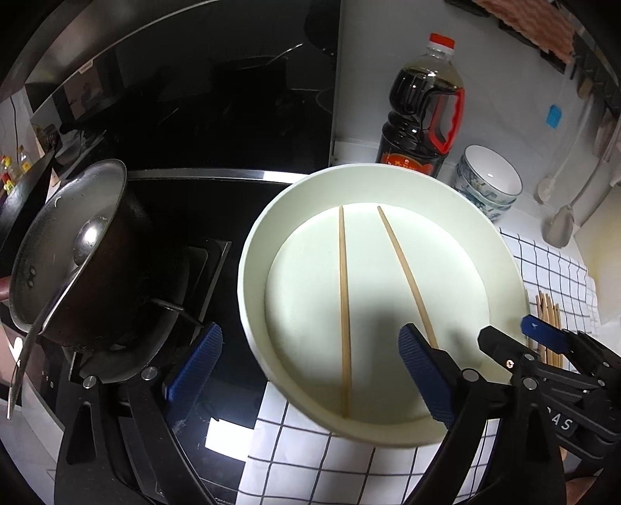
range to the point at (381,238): 11 inches.
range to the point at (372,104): 12 inches.
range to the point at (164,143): 13 inches.
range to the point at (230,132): 12 inches.
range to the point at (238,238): 12 inches.
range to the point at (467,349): 8 inches.
